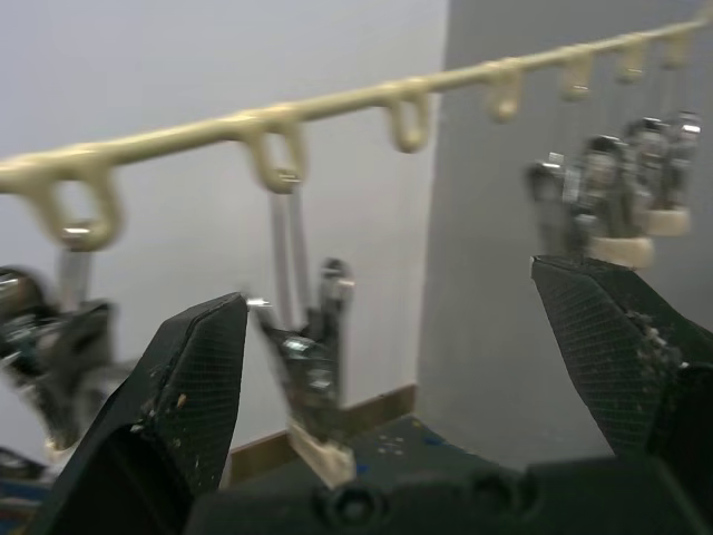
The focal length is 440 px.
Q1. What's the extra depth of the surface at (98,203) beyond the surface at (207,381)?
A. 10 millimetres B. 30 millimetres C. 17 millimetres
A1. B

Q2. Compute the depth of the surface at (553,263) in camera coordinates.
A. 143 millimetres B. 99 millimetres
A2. B

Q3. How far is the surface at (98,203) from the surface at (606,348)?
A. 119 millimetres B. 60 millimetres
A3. A

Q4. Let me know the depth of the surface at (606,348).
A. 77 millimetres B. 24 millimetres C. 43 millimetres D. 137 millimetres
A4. A

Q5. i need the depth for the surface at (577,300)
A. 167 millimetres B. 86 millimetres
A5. B

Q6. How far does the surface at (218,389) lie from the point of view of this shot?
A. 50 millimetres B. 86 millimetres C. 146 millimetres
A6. B

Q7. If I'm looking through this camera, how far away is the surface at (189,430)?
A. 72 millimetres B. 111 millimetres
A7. A

